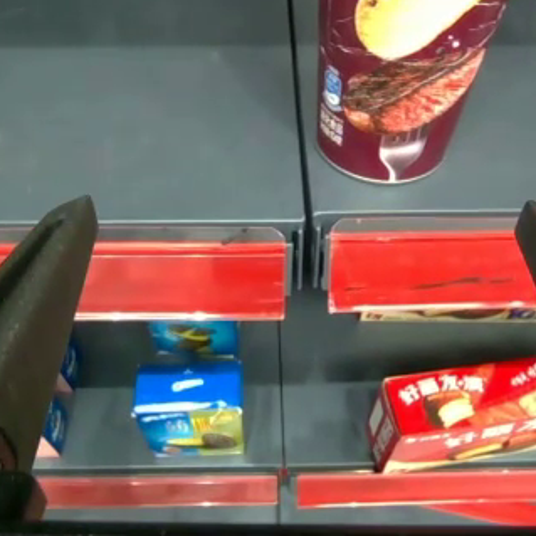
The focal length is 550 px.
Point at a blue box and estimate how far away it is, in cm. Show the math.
Position in the image: (185, 409)
Endpoints: (133, 410), (240, 407)
Size in pixels = √((240 − 133)² + (410 − 407)²) = 107 px
True size ≈ 8.9 cm
Depth = focal length × true size ÷ size in pixels = 550 × 8.9 ÷ 107 = 45.7 cm
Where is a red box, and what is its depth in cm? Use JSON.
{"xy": [454, 415], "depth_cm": 47.0}
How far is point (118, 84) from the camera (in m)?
0.301
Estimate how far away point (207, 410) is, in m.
0.454
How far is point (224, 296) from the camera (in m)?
0.245
